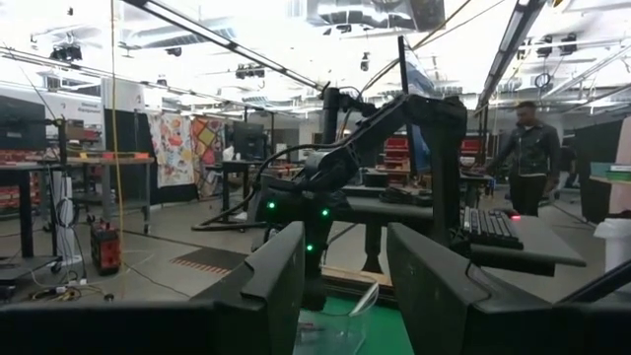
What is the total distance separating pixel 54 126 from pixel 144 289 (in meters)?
1.626

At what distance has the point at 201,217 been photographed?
16.561ft

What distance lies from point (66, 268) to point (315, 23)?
3.711m

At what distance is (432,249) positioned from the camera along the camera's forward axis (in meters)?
0.083

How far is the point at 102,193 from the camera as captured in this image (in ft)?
12.048

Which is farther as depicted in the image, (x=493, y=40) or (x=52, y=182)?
(x=493, y=40)

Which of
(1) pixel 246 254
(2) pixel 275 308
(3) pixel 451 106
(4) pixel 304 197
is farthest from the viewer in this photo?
(1) pixel 246 254

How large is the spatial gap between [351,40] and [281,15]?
1.255 meters

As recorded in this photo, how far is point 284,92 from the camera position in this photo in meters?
5.452

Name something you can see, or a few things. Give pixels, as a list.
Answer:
- person (525,148)

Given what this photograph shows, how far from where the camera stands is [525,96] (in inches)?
184.02

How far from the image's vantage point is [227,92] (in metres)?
5.581

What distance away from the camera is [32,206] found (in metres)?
3.080

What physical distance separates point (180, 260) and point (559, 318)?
142.09 inches

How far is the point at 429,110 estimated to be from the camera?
0.539 metres

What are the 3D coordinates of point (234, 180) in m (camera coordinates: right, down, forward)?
(-1.331, 0.009, 5.051)

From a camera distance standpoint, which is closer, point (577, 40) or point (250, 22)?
point (250, 22)

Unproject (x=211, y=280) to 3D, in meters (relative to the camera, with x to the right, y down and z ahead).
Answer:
(-0.945, 0.886, 2.815)
